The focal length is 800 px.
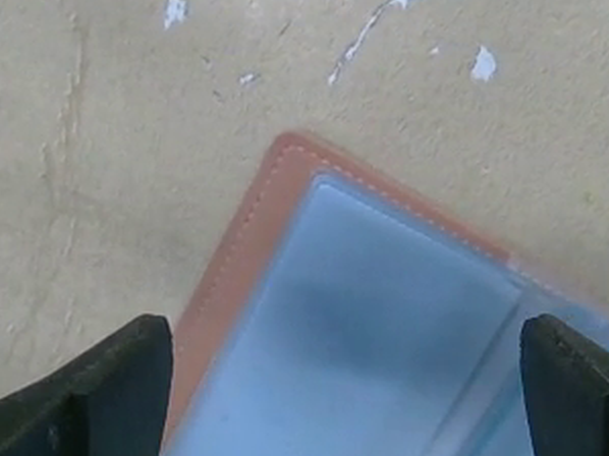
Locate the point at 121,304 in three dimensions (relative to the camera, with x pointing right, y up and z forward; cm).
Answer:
(-4.6, -1.9, 20.3)

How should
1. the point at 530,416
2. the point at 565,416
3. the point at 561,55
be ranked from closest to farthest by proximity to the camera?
the point at 565,416 → the point at 530,416 → the point at 561,55

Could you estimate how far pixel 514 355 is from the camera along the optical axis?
18.0 cm

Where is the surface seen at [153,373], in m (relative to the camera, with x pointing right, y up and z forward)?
(-0.025, -0.025, 0.136)

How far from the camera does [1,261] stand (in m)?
0.209

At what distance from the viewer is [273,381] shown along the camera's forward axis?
197mm

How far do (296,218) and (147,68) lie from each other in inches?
1.94

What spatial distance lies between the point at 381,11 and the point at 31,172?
3.72 inches

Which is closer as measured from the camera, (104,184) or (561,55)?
(561,55)

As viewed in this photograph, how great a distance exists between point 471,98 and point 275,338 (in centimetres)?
7.3

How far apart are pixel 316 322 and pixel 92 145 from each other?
6.9cm

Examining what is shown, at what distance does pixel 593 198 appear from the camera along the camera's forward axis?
0.171 m

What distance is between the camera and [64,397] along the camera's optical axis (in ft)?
0.338

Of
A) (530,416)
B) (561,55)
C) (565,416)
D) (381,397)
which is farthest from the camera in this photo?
(381,397)

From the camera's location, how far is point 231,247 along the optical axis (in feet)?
0.634

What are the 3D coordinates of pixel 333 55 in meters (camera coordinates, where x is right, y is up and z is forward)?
(0.006, 0.038, 0.179)

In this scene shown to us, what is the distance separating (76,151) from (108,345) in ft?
0.266

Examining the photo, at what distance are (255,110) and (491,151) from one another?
0.054 metres

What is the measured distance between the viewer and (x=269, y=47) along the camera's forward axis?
0.182 metres

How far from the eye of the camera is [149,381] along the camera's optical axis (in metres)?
0.132

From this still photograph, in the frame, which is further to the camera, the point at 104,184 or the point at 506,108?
the point at 104,184

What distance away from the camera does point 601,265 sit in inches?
6.83

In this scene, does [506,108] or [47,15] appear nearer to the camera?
[506,108]
